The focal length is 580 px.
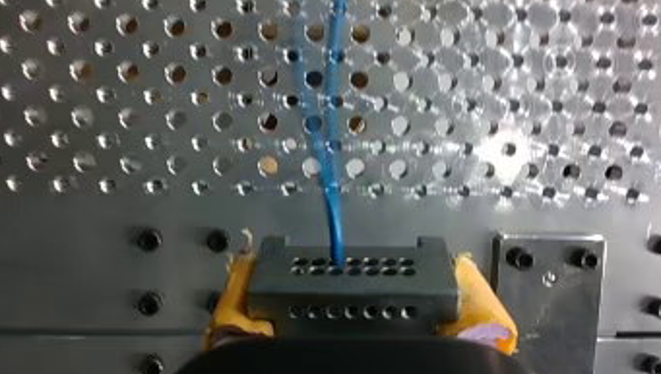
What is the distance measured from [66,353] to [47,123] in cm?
10.5

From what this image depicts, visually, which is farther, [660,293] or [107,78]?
[660,293]

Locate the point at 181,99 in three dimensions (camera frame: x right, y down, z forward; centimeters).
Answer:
(-6.5, -3.8, 25.8)

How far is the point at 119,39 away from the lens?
0.254 meters

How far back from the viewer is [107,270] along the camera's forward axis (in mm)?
267

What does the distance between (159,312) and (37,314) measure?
5.4cm

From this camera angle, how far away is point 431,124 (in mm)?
263

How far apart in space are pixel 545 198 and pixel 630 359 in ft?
0.304

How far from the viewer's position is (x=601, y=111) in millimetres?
266

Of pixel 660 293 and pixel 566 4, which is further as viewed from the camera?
pixel 660 293

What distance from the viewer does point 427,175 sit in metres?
0.267

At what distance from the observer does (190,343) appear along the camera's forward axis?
0.897 feet

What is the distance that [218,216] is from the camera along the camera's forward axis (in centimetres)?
26.6

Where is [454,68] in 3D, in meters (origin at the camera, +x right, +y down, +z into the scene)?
(0.056, -0.053, 0.261)

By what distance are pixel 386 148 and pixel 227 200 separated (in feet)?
0.249

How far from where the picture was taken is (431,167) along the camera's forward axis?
266mm

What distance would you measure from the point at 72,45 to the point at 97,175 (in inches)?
2.21

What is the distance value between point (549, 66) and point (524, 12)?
0.027 metres

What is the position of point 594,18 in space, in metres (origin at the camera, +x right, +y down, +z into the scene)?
(0.118, -0.075, 0.260)

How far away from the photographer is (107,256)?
266 mm
